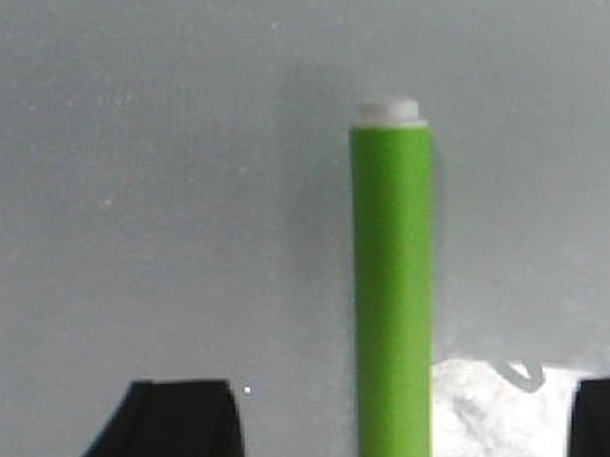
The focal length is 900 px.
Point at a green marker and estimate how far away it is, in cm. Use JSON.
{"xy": [391, 136], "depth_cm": 17.1}
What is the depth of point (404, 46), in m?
0.18
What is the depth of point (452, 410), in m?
0.19
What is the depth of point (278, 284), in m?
0.19
